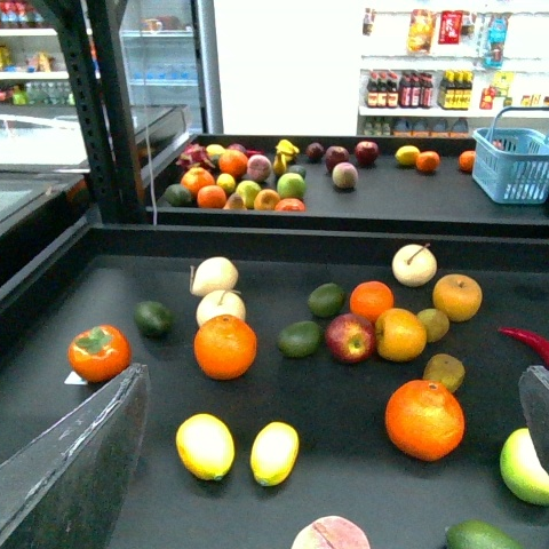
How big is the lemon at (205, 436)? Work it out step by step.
Actual size ≈ 7.9 cm
Edge pixels: (205, 413), (205, 479)
Apparent size = 479 - 413 = 66 px
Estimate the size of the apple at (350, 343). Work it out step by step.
Actual size ≈ 7.9 cm
Edge pixels: (350, 313), (350, 363)
Apparent size = 363 - 313 = 50 px
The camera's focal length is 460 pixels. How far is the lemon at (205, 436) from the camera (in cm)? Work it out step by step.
Distance from the camera = focal length * actual size / apparent size = 460 * 7.9 / 66 = 55.1 cm
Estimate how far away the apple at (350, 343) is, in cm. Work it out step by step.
Distance from the camera = focal length * actual size / apparent size = 460 * 7.9 / 50 = 72.7 cm
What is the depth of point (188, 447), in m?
0.55
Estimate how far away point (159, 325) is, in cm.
78.1
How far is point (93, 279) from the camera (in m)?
0.98
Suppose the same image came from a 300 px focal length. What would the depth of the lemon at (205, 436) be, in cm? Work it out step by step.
Distance from the camera = focal length * actual size / apparent size = 300 * 7.9 / 66 = 35.9 cm
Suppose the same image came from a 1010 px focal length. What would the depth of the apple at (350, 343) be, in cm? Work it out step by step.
Distance from the camera = focal length * actual size / apparent size = 1010 * 7.9 / 50 = 159.6 cm
